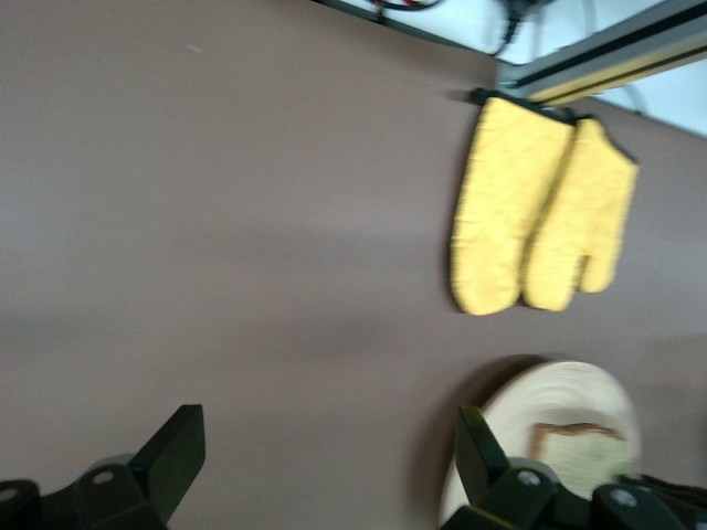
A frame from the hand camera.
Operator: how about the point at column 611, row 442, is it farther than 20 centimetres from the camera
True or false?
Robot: true
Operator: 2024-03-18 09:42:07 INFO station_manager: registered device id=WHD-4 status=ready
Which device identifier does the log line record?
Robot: WHD-4
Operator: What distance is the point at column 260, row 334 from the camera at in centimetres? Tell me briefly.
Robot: Around 37.5 centimetres.
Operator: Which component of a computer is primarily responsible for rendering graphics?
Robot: The graphics processing unit (GPU)
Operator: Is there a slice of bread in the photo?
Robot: Yes, a slice of bread is visible.
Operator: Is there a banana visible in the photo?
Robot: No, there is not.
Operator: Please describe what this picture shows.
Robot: The picture shows two yellow oven mitts and a slice of bread on a pale round plate upon a greyish-brown surface, with black gripper parts along the lower edge.
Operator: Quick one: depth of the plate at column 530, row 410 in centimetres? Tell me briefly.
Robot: Estimated at 52.3 centimetres.
